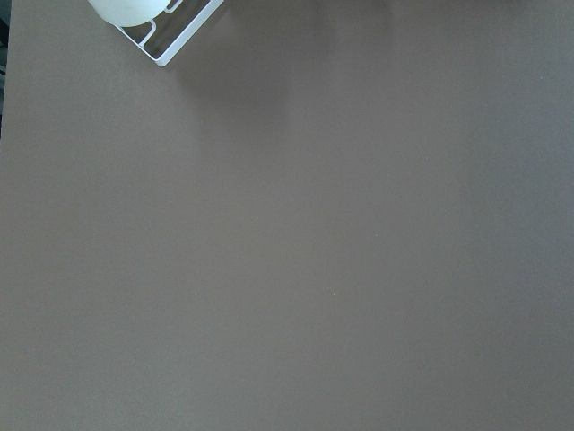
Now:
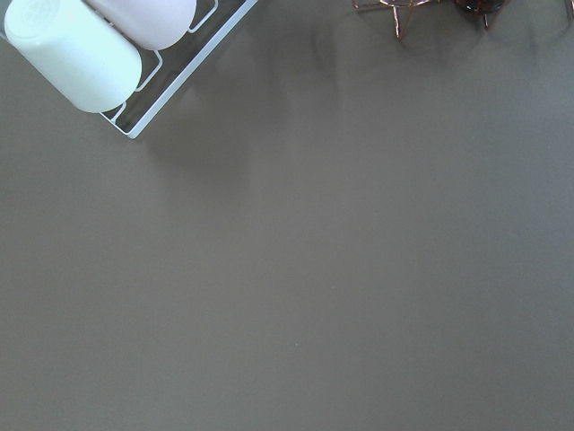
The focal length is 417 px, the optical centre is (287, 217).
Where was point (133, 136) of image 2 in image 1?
[162, 64]
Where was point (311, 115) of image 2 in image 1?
[359, 47]
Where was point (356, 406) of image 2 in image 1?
[393, 362]
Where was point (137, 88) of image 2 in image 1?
[168, 9]
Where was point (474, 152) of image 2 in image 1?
[541, 94]
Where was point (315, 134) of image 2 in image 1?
[362, 68]
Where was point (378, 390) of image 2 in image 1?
[417, 346]
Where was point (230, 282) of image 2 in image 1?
[262, 225]
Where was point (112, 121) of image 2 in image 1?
[140, 46]
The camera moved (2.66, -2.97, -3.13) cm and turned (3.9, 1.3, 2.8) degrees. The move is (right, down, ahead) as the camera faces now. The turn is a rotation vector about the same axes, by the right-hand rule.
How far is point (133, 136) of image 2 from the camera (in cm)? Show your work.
In image 1: (162, 64)
Lens distortion: small
With the camera's turn undone = (162, 64) rotated by (-3.9, -1.3, -2.8) degrees = (148, 101)
Parallax in y = 101 - 136 = -35 px
Pixels from centre = 101 - 217 = -116 px
Depth = (focal length * move down - pixels from centre * move ahead) / parallax = (417 * (-2.97) - (-116) * (-3.13)) / (-35) = (-1238.49 - 363.08) / (-35) = -1601.57 / (-35) = 45.8 cm
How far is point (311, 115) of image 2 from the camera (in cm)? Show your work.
In image 1: (359, 47)
Lens distortion: small
With the camera's turn undone = (359, 47) rotated by (-3.9, -1.3, -2.8) degrees = (340, 77)
Parallax in y = 77 - 115 = -38 px
Pixels from centre = 77 - 217 = -140 px
Depth = (focal length * move down - pixels from centre * move ahead) / parallax = (417 * (-2.97) - (-140) * (-3.13)) / (-38) = (-1238.49 - 438.2) / (-38) = -1676.69 / (-38) = 44.1 cm
